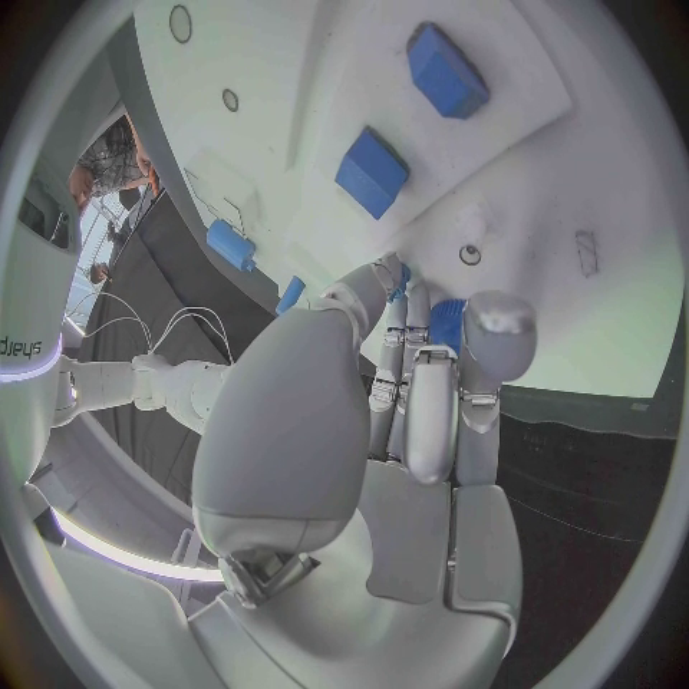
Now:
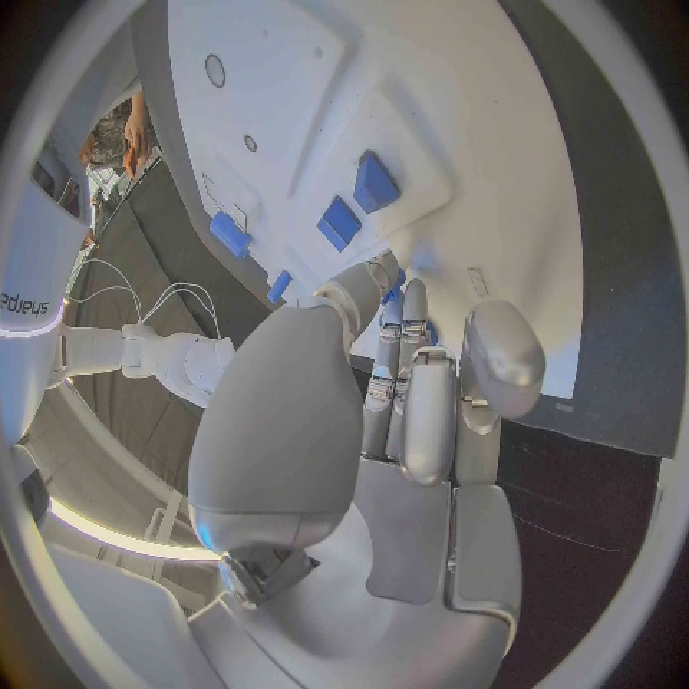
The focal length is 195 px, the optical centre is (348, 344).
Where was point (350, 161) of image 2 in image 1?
[391, 51]
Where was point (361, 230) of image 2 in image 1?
[410, 180]
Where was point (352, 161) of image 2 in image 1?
[394, 51]
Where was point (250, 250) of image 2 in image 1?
[255, 260]
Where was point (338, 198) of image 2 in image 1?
[367, 131]
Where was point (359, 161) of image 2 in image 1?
[407, 46]
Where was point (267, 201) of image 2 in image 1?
[264, 185]
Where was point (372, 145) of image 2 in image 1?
[429, 15]
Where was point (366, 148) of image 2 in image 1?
[419, 22]
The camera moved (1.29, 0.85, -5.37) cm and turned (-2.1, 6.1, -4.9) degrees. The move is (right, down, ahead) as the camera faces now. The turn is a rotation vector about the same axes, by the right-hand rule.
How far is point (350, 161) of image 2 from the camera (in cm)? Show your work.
Same point in image 1: (391, 51)
Lens distortion: too large to triangulate
Estimated depth ≈ 8.4 cm
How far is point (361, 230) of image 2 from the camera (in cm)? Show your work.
Same point in image 1: (410, 180)
Lens distortion: too large to triangulate
Estimated depth ≈ 11.8 cm
